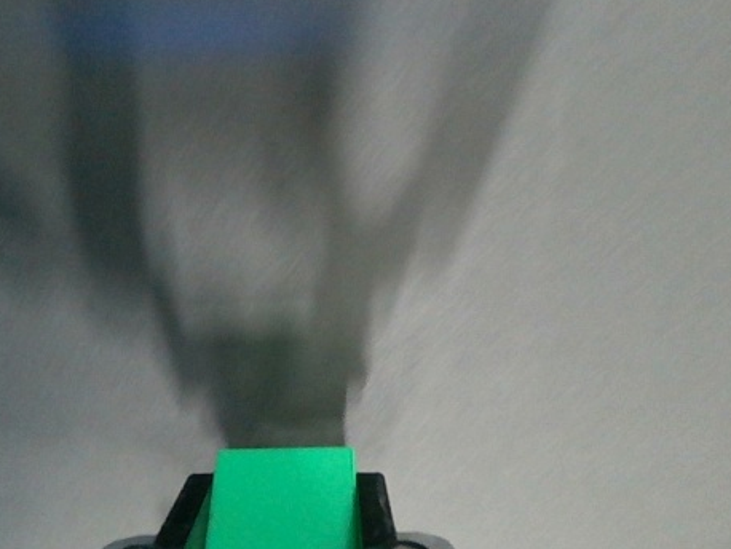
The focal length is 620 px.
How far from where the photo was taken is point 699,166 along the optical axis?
135 mm

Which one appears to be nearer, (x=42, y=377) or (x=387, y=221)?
(x=387, y=221)

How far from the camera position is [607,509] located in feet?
0.686

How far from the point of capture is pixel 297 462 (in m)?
0.147

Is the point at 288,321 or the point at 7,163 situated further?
the point at 288,321

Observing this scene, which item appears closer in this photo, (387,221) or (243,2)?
(243,2)

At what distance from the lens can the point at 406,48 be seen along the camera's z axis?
116mm

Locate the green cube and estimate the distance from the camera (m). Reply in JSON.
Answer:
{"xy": [280, 538], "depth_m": 0.132}

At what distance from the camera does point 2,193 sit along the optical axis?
0.126m

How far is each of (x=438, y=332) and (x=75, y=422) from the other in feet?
0.341

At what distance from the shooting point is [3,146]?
0.120 metres

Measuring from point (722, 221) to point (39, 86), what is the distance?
0.479ft

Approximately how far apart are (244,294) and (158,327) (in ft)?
0.080

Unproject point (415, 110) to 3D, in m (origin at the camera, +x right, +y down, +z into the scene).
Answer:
(0.010, -0.032, 0.123)

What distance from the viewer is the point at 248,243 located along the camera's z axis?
138 mm

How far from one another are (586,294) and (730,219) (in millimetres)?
34

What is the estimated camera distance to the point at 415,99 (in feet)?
0.398

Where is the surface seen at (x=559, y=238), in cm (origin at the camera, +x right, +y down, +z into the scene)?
(4.4, -0.8, 14.3)
